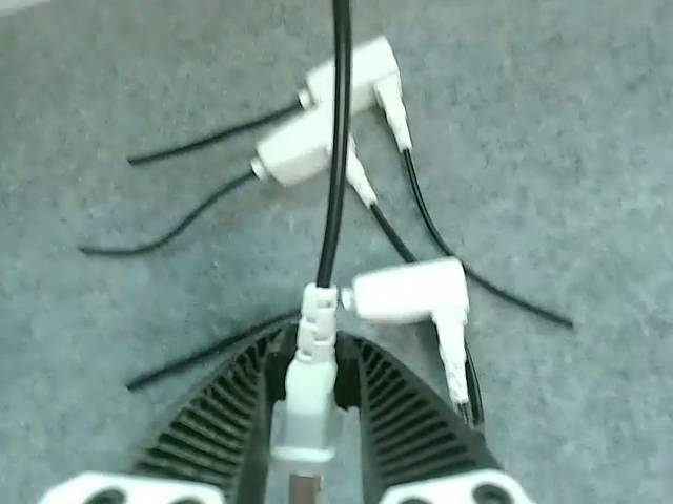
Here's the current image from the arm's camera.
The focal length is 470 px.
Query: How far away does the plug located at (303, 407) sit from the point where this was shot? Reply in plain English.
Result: The distance from the camera to the plug located at (303, 407) is 10.8 cm.
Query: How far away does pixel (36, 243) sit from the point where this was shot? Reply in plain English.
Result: The distance from the camera to pixel (36, 243) is 30.2 cm.
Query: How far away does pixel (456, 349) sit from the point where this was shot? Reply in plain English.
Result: The distance from the camera to pixel (456, 349) is 19.8 cm.
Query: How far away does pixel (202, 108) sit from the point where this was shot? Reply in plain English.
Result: The distance from the camera to pixel (202, 108) is 30.5 cm.
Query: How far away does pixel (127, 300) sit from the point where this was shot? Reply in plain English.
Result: The distance from the camera to pixel (127, 300) is 27.1 cm.
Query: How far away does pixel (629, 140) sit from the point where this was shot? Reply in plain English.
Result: The distance from the camera to pixel (629, 140) is 22.9 cm.
